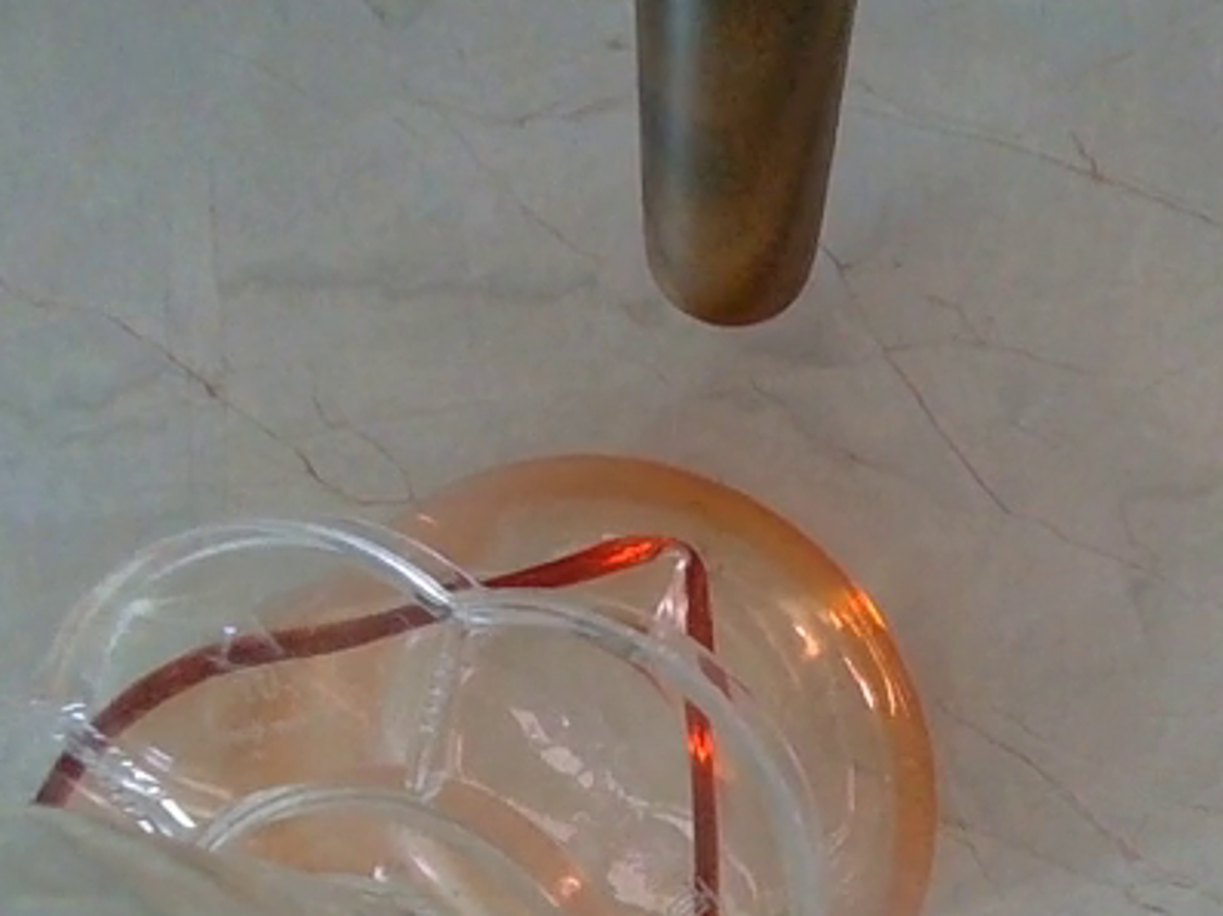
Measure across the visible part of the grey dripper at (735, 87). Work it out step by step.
True size ≈ 2.1 cm
Edge pixels: (640, 87), (840, 87)
Size in pixels = 840 − 640 = 200 px
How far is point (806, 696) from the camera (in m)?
0.19
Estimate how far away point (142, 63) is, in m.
0.20
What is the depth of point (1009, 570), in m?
0.19
